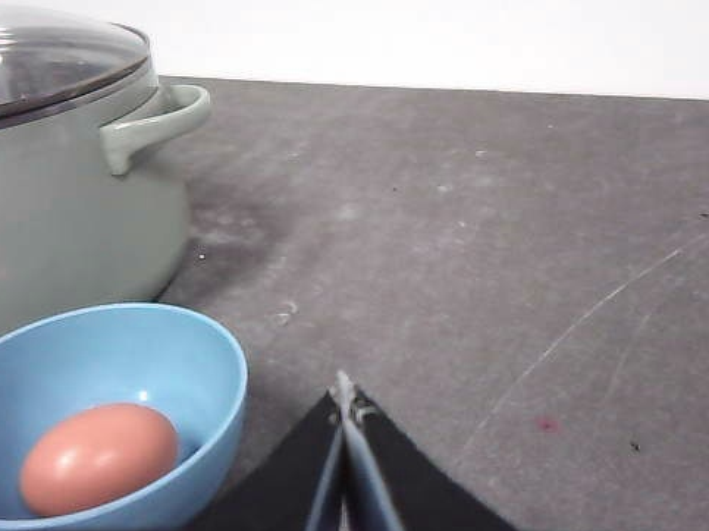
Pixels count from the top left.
Work out how far the point at (118, 214) is from the camera's viewpoint.
=> It's 0.328 m away.
How far away does the point at (695, 492) sit from the point where this was shot?
=> The camera is 0.268 m from the point at (695, 492).
distance camera the point at (367, 213)
=> Its depth is about 0.495 m.
Relative to the camera, is the point at (624, 291) farther off than the point at (468, 56)? (yes/no)
=> No
the depth at the point at (631, 25)?
=> It's about 0.681 m away.
Report the depth value at the point at (590, 121).
=> 0.647 m or so.
